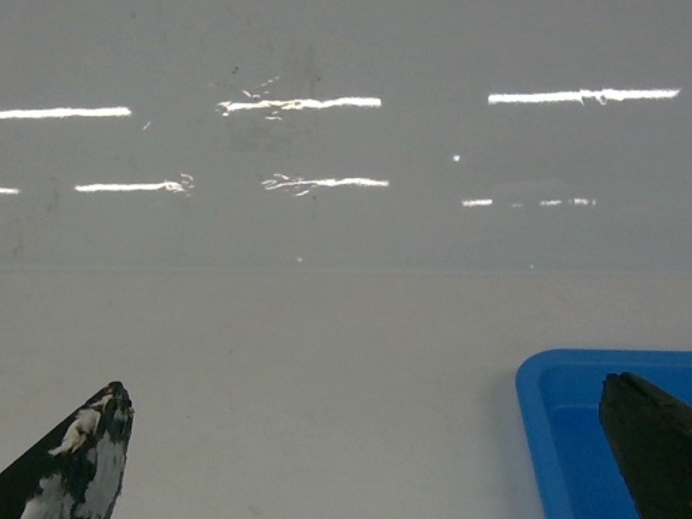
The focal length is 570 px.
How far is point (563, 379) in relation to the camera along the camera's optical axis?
1.188 ft

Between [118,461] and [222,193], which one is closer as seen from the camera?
[118,461]

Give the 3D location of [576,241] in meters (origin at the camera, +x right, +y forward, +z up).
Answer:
(0.204, 0.516, 0.016)

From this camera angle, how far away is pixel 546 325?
0.446m

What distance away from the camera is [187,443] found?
36.2 cm

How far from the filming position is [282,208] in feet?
1.765

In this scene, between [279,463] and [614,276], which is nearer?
[279,463]

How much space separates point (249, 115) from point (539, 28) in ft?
0.863

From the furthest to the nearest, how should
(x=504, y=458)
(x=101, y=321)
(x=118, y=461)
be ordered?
1. (x=101, y=321)
2. (x=504, y=458)
3. (x=118, y=461)

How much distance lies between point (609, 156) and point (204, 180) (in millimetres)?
364

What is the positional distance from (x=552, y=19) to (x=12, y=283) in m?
0.547

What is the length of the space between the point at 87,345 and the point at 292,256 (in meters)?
0.198

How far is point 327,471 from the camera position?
13.35 inches

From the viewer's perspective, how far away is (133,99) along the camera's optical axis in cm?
53.3

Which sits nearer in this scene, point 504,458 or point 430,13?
point 504,458

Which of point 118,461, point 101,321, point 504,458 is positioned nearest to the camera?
point 118,461

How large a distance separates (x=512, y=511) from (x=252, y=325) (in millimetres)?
242

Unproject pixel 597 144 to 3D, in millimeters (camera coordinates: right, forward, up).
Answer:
(217, 503, 99)

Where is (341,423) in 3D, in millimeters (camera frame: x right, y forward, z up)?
(-3, 372, -108)

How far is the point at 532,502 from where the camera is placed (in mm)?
314

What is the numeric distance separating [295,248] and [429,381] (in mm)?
203

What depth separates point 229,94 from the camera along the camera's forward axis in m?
0.525

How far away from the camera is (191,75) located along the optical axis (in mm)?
525
